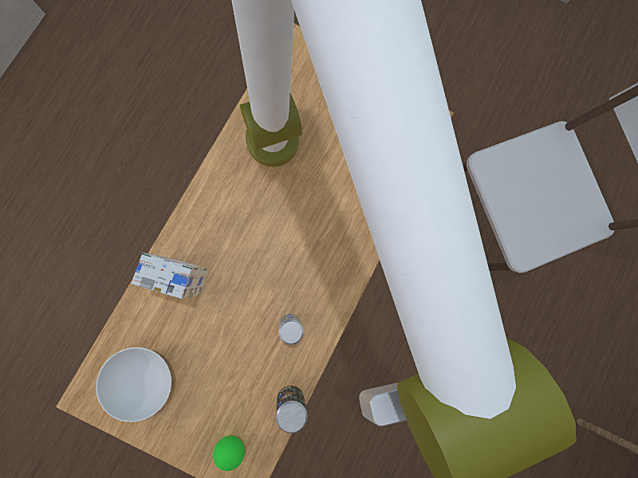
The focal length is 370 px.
Identify the one closer to the camera: point (496, 476) or the bowl at (133, 384). Answer: Point (496, 476)
camera to the ball at (229, 453) distance pls Answer: 81.6 cm
Tell me how far it is between the bowl at (133, 384) and the ball at (229, 453). Answer: 27.4 cm
